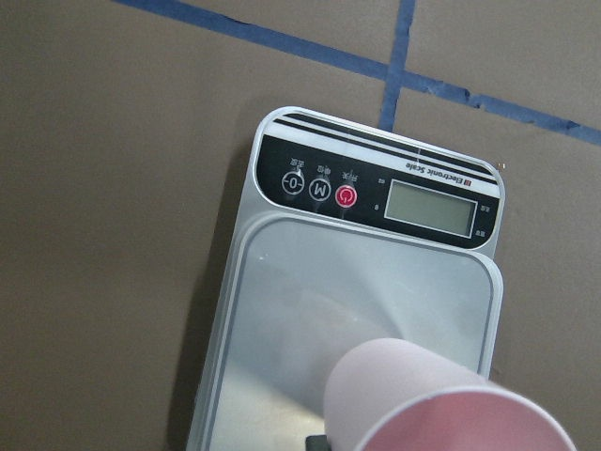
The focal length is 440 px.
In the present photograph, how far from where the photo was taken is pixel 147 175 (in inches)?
8.70

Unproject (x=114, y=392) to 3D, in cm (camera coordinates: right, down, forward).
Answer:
(-9.4, 8.2, 21.9)

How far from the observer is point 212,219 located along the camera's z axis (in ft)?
0.752

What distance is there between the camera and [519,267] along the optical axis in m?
0.277

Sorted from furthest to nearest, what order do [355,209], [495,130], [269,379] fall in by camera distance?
[495,130], [355,209], [269,379]

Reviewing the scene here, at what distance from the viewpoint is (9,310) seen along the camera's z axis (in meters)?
0.206

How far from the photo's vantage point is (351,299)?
0.217m

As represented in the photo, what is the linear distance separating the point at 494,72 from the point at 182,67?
0.614 ft

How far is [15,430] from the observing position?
20.8 cm

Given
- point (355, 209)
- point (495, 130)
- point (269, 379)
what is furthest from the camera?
point (495, 130)

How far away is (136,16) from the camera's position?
218mm

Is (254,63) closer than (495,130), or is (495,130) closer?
(254,63)

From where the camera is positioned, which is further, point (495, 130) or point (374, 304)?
point (495, 130)

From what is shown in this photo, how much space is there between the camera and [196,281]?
0.747 feet

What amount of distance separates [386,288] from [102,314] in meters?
0.142

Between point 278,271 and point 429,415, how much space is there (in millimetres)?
93

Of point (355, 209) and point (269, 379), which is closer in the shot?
point (269, 379)

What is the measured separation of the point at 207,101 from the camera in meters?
0.227

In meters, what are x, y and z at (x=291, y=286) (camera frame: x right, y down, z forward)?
(-0.004, 0.028, 0.210)

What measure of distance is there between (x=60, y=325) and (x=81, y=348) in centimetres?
1.5

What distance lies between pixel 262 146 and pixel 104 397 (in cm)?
14.8

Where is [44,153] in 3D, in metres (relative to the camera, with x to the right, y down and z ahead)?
(-0.123, -0.036, 0.209)

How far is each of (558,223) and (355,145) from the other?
154 millimetres
